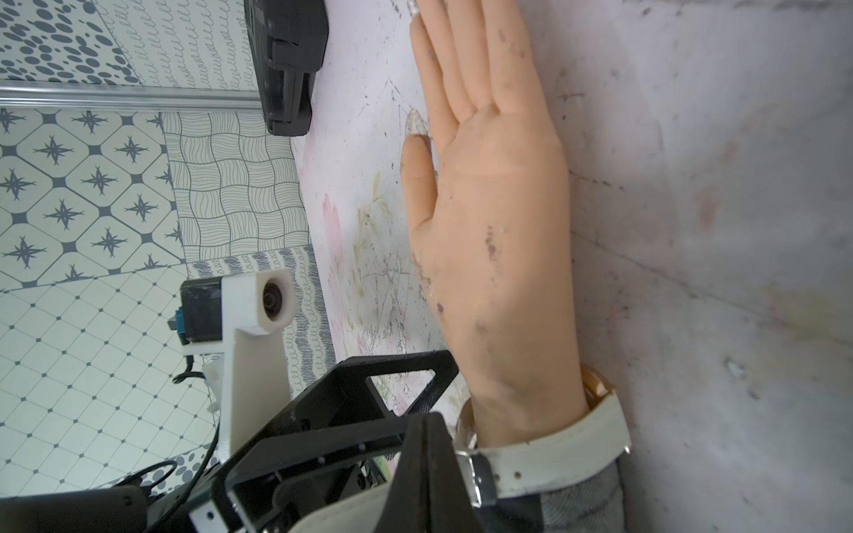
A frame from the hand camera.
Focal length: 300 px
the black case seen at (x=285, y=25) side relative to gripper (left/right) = left
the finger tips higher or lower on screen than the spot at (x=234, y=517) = higher
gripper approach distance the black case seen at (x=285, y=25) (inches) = 12.1
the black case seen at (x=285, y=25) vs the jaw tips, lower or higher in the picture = higher
